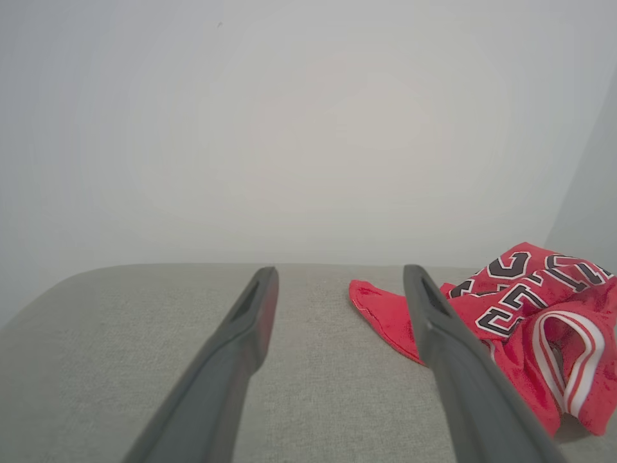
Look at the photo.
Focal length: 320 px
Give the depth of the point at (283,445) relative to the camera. 9.3 inches.
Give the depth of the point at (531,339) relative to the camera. 9.9 inches.
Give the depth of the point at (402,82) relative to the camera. 22.3 inches.
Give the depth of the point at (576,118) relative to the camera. 23.7 inches.
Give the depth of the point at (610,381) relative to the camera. 8.5 inches.
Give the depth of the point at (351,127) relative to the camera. 23.4 inches.
